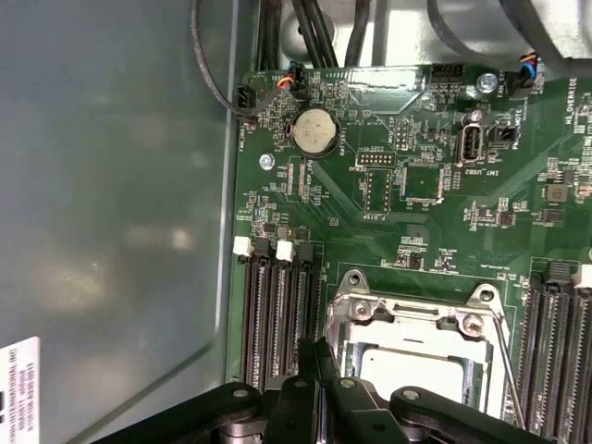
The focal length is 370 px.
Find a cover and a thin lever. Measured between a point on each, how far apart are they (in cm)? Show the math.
Cover: at (412, 319), depth ≈ 15.6 cm
Thin lever: at (504, 365), depth ≈ 14.9 cm
Offset across the image ≈ 4.0 cm
Depth offset = 15.6 − 14.9 = 0.7 cm
Distance = √(offset across the image² + depth offset²) = √(4.0² + 0.7²) = 4.1 cm
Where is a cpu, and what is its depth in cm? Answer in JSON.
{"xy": [407, 375], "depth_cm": 15.6}
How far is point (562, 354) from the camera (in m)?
0.144
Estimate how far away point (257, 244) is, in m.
0.164
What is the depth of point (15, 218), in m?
0.083
